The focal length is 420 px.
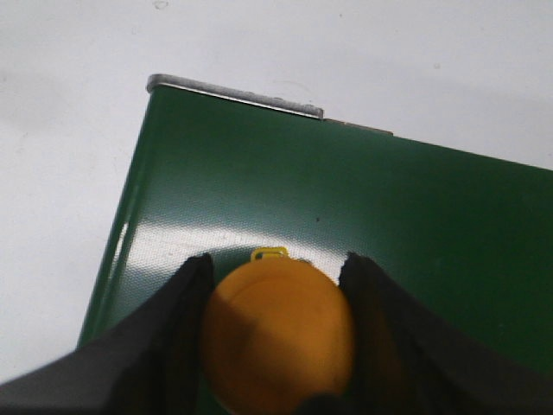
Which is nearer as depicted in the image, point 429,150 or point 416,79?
point 429,150

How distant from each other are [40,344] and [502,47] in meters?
0.330

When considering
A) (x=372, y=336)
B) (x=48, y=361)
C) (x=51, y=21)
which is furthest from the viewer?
(x=51, y=21)

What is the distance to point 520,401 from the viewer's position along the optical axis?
61mm

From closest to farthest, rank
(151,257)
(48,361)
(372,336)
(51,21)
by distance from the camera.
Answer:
(372,336), (151,257), (48,361), (51,21)

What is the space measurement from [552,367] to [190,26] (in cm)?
26.2

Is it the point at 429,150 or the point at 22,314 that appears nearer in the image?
the point at 429,150

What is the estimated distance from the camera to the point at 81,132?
251 millimetres

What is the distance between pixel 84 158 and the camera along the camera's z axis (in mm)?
248

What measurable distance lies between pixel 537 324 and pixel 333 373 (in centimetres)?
11.5

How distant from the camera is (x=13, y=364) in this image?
22.4 centimetres

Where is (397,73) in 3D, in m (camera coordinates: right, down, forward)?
(0.077, -0.074, 0.273)

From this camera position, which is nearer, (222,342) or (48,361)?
(222,342)

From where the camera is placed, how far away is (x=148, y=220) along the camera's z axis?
175mm

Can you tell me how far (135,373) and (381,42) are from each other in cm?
25.9

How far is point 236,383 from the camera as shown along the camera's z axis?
0.347 ft

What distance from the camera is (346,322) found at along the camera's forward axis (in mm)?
115

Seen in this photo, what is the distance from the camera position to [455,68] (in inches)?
10.88

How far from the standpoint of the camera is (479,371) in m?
0.070

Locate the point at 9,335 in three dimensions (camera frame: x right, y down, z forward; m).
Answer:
(-0.142, 0.078, 0.226)

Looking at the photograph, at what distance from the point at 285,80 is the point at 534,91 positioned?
16.1 cm

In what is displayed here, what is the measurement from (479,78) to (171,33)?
0.656 ft

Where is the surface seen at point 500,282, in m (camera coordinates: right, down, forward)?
(0.093, 0.039, 0.178)
